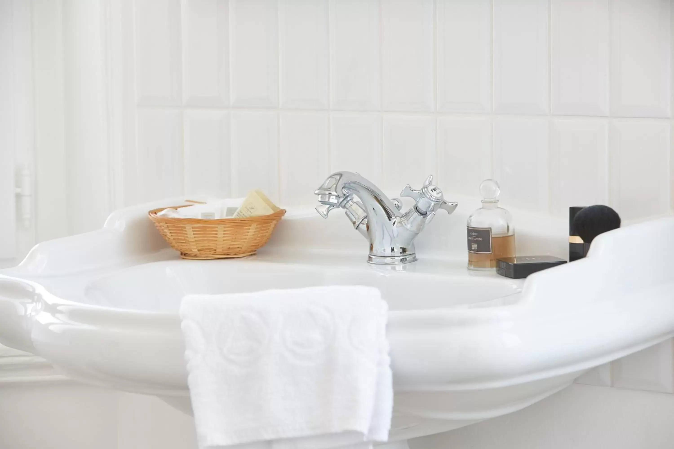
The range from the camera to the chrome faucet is 1.32 m.
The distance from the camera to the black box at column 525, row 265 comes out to 1.22 m.
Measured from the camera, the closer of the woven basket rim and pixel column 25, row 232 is the woven basket rim.
